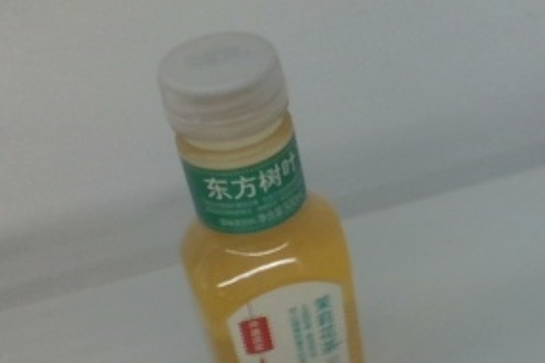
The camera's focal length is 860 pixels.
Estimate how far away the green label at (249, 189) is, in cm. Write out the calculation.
True size ≈ 3.7 cm
Edges: (196, 202), (302, 178)
Apparent size = sqrt((302 - 196)^2 + (202 - 178)^2) = 109 px
Depth = focal length * true size / apparent size = 860 * 3.7 / 109 = 29.2 cm
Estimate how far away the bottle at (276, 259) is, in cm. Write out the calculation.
True size ≈ 5.7 cm
Edges: (191, 286), (343, 238)
Apparent size = sqrt((343 - 191)^2 + (286 - 238)^2) = 159 px
Depth = focal length * true size / apparent size = 860 * 5.7 / 159 = 30.8 cm
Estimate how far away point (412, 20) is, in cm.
53.2
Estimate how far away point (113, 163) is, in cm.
52.9
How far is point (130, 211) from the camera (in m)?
0.55
